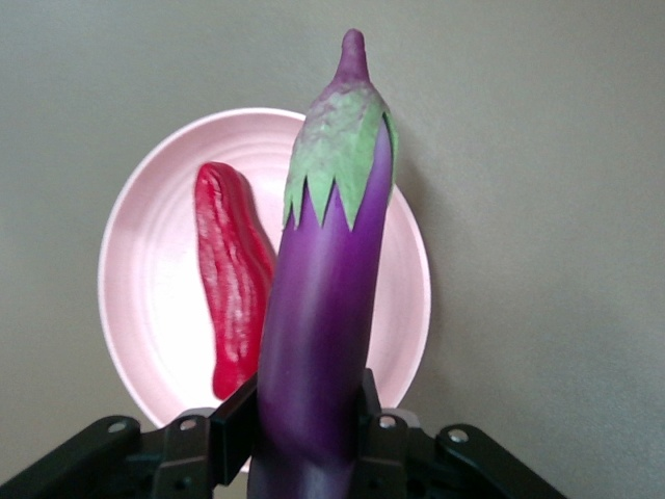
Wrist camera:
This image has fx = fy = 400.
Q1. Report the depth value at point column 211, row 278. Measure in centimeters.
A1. 21.4

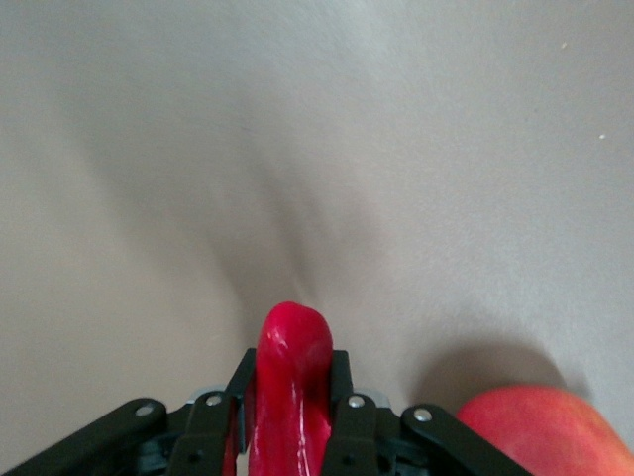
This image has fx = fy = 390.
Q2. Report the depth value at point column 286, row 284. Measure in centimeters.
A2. 21.2

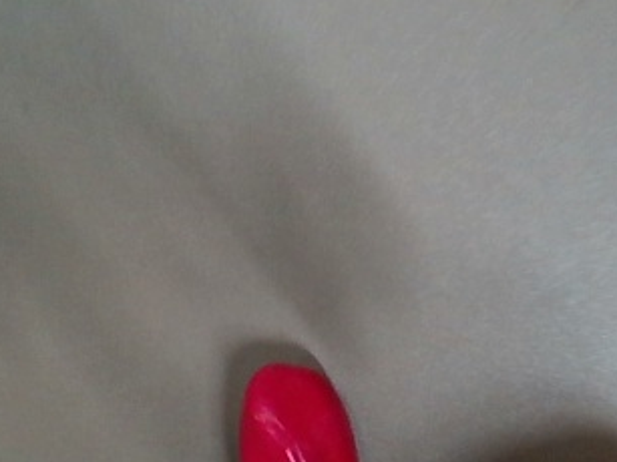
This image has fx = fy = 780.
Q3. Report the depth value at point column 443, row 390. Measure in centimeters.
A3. 21.7

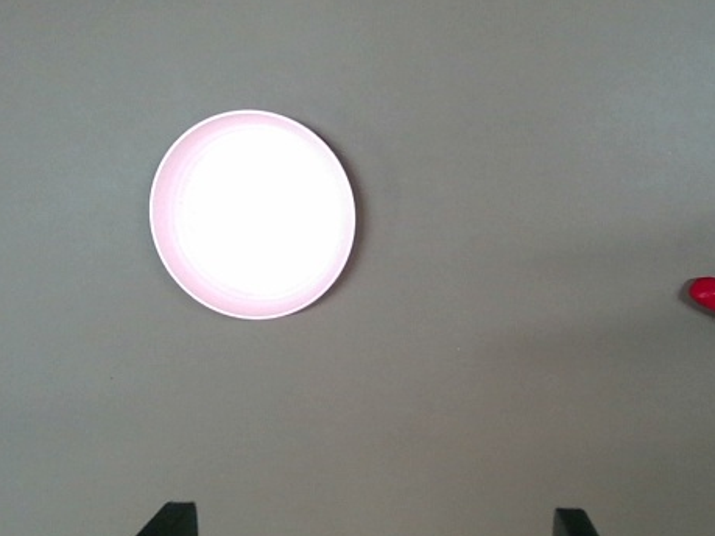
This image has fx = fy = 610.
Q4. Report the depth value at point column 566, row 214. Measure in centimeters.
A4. 58.9

